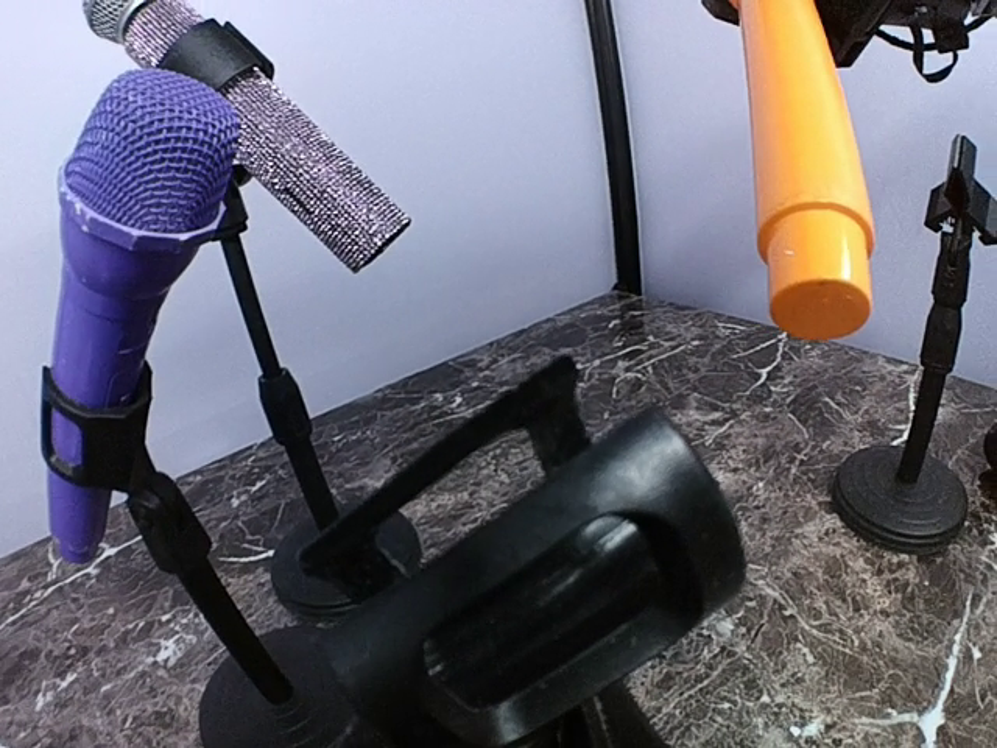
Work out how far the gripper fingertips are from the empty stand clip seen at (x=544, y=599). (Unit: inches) From the end effector fingertips to the empty stand clip seen at (x=544, y=599) it is 1.8 inches.
